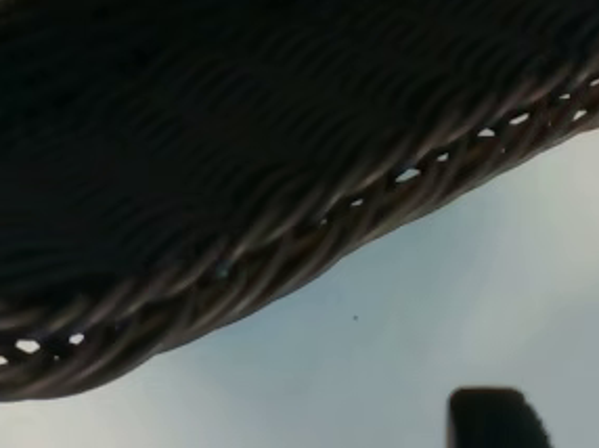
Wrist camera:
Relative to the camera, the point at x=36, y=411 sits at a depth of 224 mm.
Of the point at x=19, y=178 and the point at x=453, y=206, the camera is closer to the point at x=19, y=178.
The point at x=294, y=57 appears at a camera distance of 202 mm.
